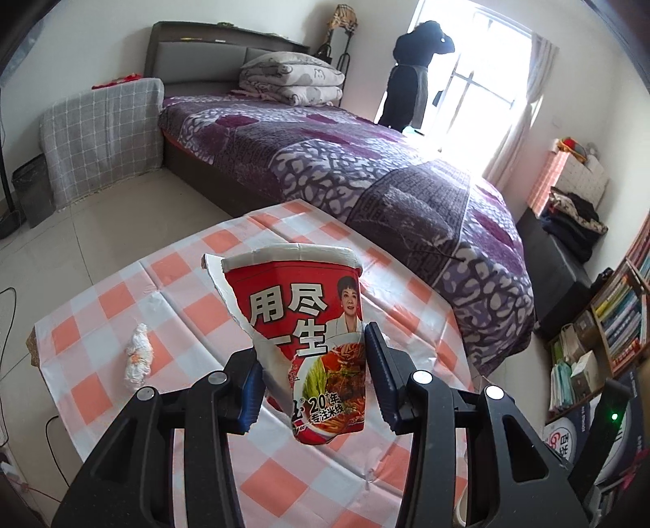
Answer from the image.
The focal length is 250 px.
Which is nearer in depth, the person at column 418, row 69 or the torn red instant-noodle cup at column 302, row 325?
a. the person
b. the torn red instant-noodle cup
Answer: b
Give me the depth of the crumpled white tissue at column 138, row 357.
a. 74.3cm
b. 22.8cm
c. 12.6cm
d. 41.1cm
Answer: b
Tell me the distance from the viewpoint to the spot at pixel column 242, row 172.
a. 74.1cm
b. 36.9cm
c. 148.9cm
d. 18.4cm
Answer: a
